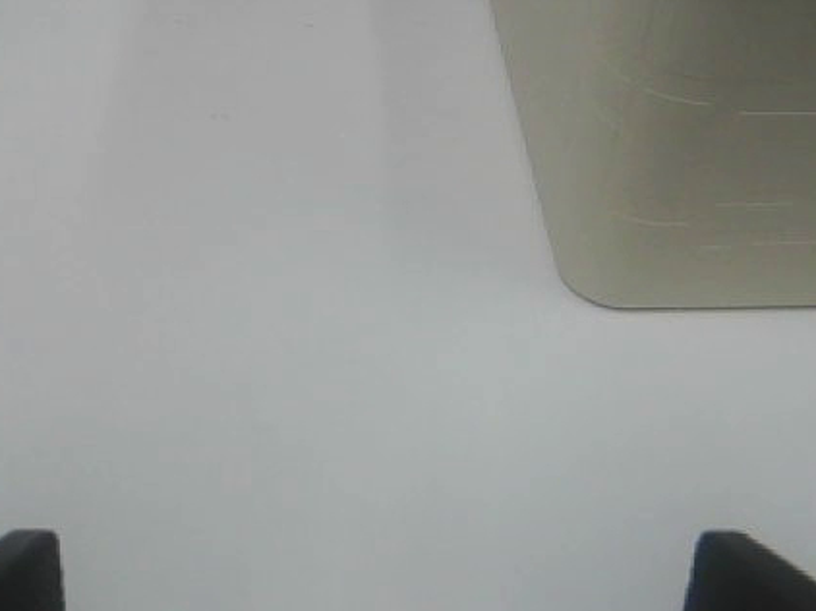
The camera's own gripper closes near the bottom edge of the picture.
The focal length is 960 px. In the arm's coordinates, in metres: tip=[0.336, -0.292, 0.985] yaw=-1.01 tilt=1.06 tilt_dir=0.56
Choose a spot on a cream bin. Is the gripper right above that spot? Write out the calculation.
Cream bin: at (743, 134)
Going straight down, the gripper lands: below the image
Offset right in the image ≈ 0.155 m
Offset up in the image ≈ 0.269 m
Image right, in the arm's axes = (cos(yaw), sin(yaw)) = (cos(-1.01), sin(-1.01)) = (0.532, -0.847)
Image up, in the arm's axes = (-sin(yaw), cos(yaw)) = (0.847, 0.532)
Move = offset right * image right + offset up * image up = 0.155 * (0.532, -0.847) + 0.269 * (0.847, 0.532) = (0.310, 0.012) m
New position = tip + move = (0.336, -0.292) + (0.310, 0.012) = (0.646, -0.280) m
Length of the move = sqrt(0.310^2 + 0.012^2) = 0.310 m
Lined up (within 0.02 m)? 0.310 >= 0.02, so no
